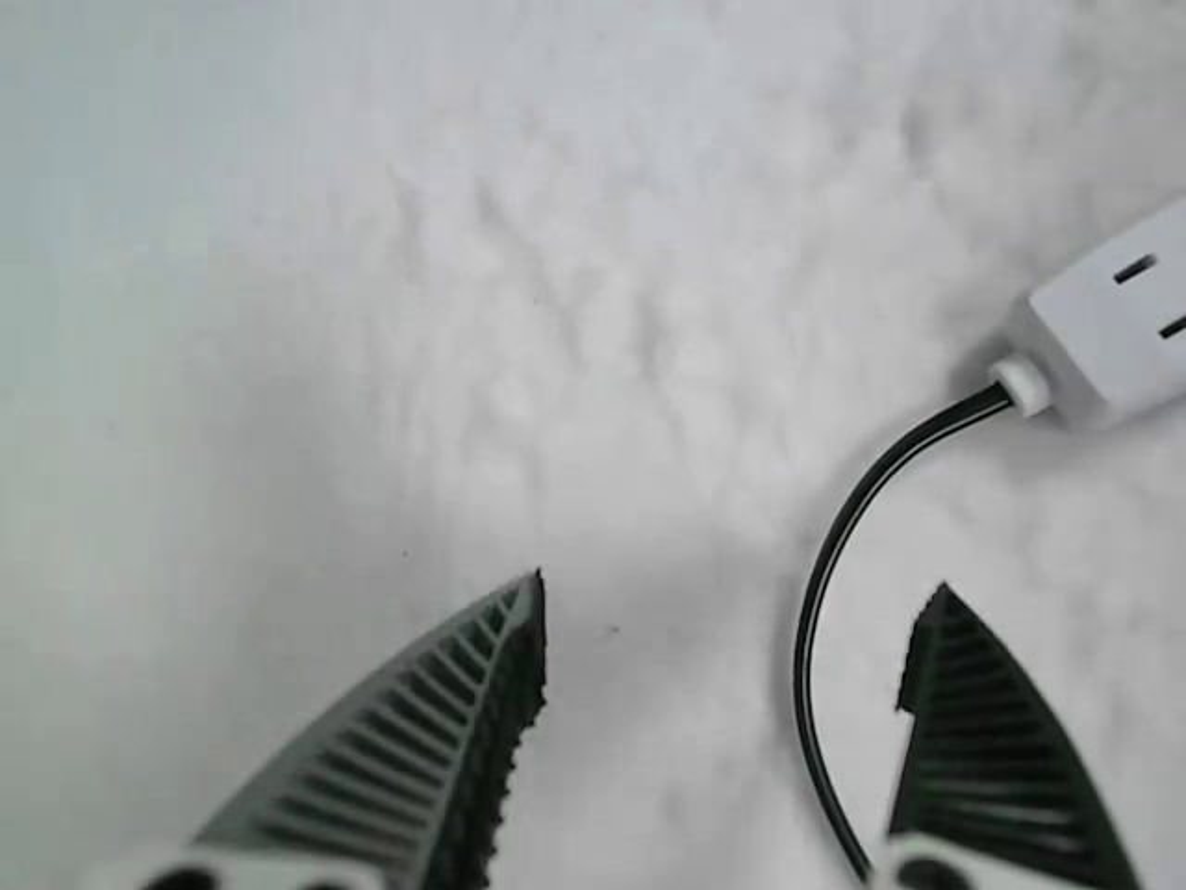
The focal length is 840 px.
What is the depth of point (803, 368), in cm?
15.3
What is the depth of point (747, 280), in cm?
15.8
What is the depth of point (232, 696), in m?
0.17
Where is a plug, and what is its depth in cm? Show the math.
Position in the image: (1097, 338)
Edge pixels: (1075, 266), (1154, 405)
Size in the image = √((1154 − 1075)² + (405 − 266)²) = 160 px
Actual size ≈ 2.6 cm
Distance from the camera = focal length × actual size / size in the image = 840 × 2.6 / 160 = 13.7 cm
